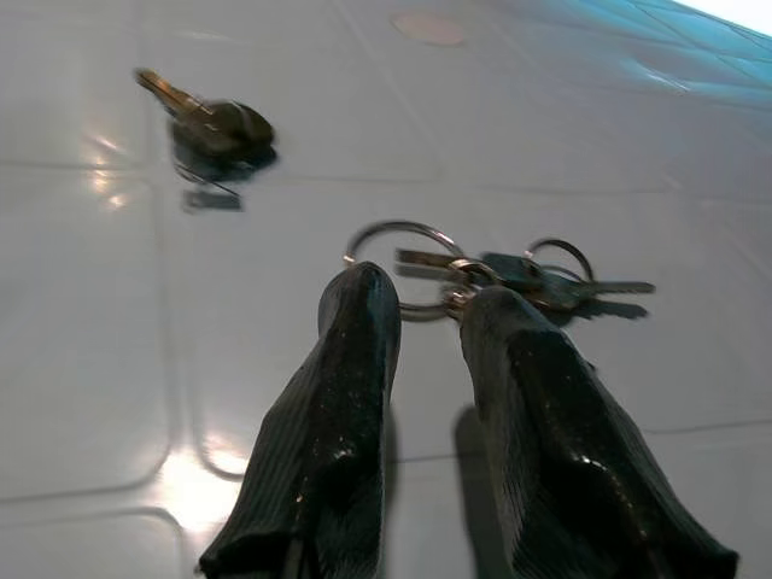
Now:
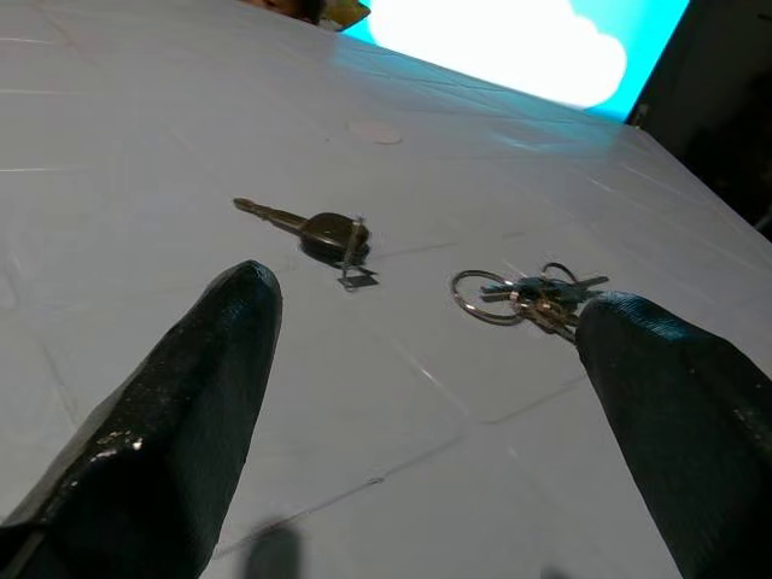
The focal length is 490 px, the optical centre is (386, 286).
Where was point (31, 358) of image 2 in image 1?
out of view
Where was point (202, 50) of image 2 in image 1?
out of view
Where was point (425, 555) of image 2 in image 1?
out of view
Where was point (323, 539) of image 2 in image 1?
out of view
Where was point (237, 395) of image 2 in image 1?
on the gripper
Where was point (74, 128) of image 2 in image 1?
out of view
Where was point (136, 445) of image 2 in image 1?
on the gripper
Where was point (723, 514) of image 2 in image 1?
on the gripper
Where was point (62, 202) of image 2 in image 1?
out of view
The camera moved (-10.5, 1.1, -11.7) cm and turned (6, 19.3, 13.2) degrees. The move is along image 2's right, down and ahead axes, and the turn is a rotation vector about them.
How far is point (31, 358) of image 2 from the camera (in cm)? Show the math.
Match in image 1: out of view, so can't triangulate
Depth by eye ≈ 15.7 cm
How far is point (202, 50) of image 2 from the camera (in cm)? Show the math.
Match in image 1: out of view, so can't triangulate
Depth by eye ≈ 46.3 cm
